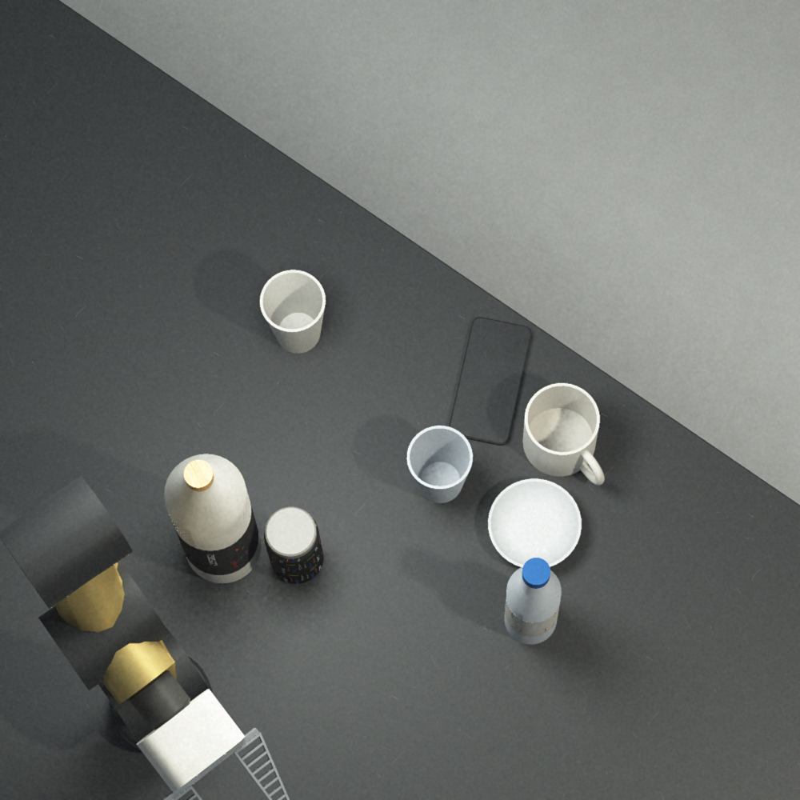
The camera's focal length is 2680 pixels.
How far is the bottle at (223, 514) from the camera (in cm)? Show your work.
True span ≈ 8.7 cm
Endpoints: (176, 533), (250, 504)
Apparent span = √((250 − 176)² + (533 − 504)²) = 79 px
Depth = focal length × true span ÷ apparent span = 2680 × 8.7 ÷ 79 = 295.1 cm
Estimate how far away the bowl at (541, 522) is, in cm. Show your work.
True span ≈ 10.6 cm
Endpoints: (488, 524), (581, 521)
Apparent span = √((581 − 488)² + (524 − 521)²) = 93 px
Depth = focal length × true span ÷ apparent span = 2680 × 10.6 ÷ 93 = 305.5 cm
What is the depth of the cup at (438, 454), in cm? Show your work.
True span ≈ 8.4 cm
Endpoints: (425, 428), (458, 494)
Apparent span = √((458 − 425)² + (494 − 428)²) = 74 px
Depth = focal length × true span ÷ apparent span = 2680 × 8.4 ÷ 74 = 304.2 cm
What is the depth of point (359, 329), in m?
3.166
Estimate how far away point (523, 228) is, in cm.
392.4
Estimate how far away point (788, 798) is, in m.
2.992
